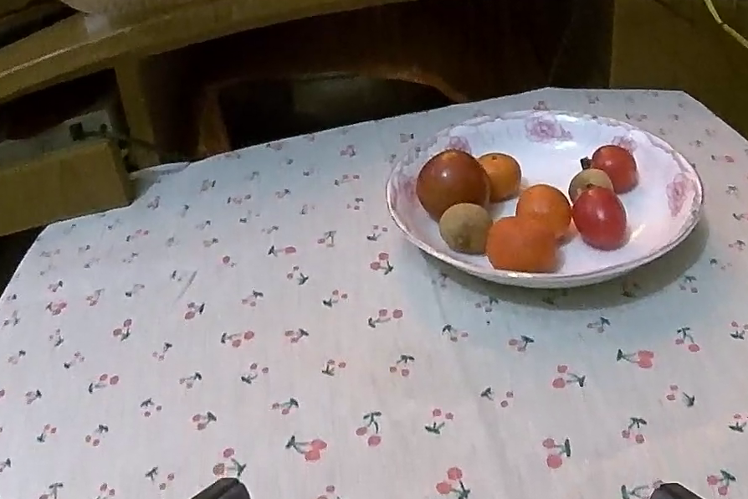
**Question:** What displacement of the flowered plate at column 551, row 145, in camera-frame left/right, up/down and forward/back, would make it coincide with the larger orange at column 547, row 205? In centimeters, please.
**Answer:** left: 1.7 centimeters, down: 5.9 centimeters, back: 7.7 centimeters

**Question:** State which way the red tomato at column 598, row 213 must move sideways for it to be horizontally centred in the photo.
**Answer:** left

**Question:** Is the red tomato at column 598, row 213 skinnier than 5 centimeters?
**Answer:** yes

